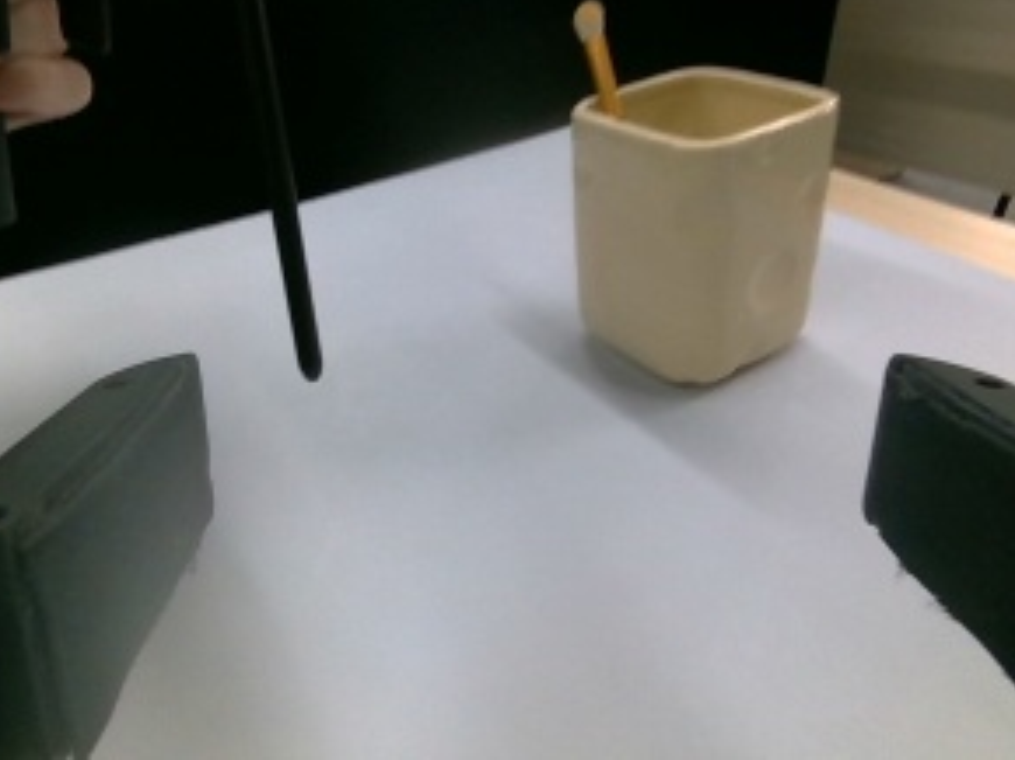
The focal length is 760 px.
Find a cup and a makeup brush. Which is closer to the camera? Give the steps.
Cup: pixel (701, 173), depth: about 26.5 cm
Makeup brush: pixel (589, 15), depth: about 31.0 cm
Comparison: 26.5 < 31.0
Answer: cup
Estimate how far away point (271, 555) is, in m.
0.271
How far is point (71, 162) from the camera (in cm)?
75.4
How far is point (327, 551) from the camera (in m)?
0.269
